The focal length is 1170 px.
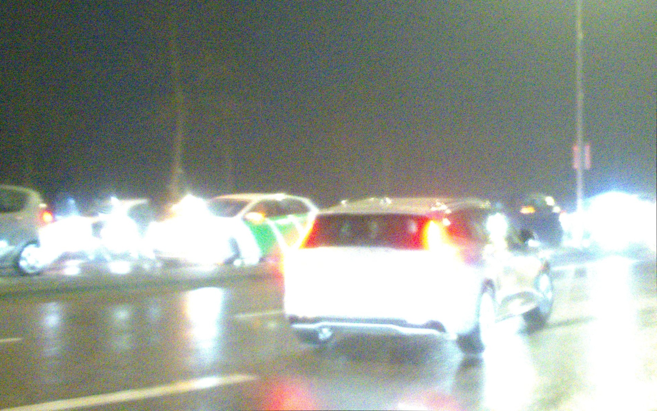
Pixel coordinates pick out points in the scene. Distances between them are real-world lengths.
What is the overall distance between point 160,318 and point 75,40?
36691 mm

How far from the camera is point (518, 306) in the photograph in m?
11.5

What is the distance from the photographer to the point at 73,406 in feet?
26.6

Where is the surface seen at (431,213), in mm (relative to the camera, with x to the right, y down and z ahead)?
(913, 110, 10185)

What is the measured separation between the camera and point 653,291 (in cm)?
1826

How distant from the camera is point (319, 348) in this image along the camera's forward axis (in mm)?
10927

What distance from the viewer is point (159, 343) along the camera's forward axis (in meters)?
11.6

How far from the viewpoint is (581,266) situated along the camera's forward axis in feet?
78.0

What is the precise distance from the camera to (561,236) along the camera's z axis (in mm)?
32796

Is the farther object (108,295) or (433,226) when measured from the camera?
(108,295)

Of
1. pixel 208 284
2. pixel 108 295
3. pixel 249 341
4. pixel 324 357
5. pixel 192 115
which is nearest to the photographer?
pixel 324 357

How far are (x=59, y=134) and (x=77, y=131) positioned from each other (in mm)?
2297

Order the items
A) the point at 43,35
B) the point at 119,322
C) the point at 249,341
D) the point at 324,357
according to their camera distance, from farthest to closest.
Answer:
the point at 43,35, the point at 119,322, the point at 249,341, the point at 324,357

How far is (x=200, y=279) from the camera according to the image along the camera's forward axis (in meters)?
18.2

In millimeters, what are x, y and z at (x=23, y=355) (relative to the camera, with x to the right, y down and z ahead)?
(-2763, 1390, 10683)

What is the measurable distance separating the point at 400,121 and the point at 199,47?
21497 millimetres

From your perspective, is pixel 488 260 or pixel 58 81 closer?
pixel 488 260

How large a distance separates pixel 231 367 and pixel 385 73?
164 feet

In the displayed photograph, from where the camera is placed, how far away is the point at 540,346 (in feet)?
38.2

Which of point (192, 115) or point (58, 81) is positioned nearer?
point (192, 115)

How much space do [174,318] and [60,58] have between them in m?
35.9

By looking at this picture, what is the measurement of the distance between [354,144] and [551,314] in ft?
159

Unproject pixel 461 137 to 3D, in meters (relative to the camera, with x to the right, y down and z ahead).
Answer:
(8.93, -4.18, 77.60)
